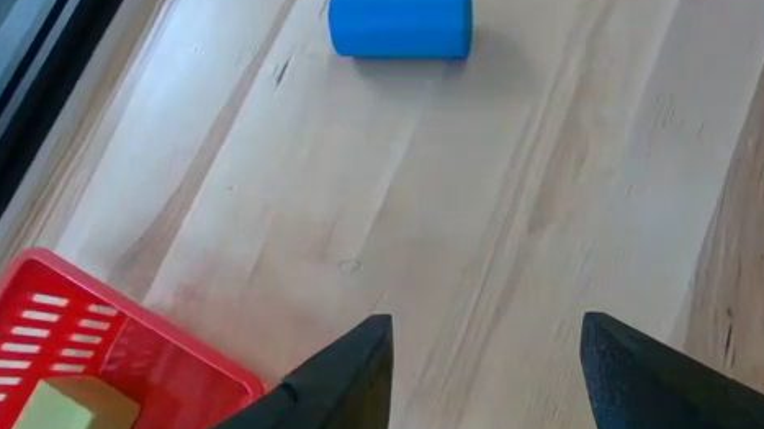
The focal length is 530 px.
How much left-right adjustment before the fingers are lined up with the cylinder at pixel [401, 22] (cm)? Something like 3 cm left.
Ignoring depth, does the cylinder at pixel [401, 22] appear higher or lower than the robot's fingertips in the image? The cylinder at pixel [401, 22] is higher in the image.
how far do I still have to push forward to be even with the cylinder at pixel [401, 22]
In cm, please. Approx. 16 cm.
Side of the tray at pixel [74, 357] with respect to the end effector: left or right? My answer: left.
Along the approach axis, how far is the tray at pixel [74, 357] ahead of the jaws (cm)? It's 10 cm.
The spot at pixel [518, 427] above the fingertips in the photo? No.
